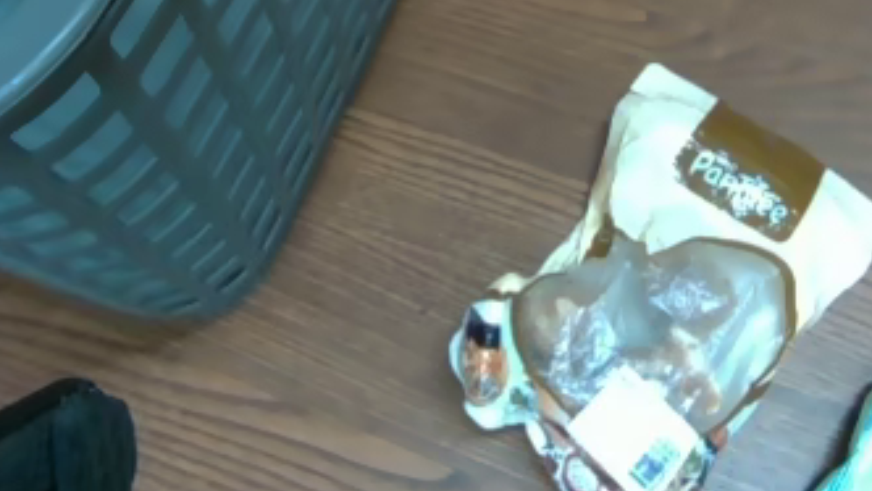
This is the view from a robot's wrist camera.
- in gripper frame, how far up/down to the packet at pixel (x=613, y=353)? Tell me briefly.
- It's 190 millimetres down.
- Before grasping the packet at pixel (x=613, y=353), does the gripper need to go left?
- No.
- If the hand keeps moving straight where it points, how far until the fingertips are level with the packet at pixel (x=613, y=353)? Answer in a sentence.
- The approach-axis offset between the TCP and the packet at pixel (x=613, y=353) is 232 millimetres.
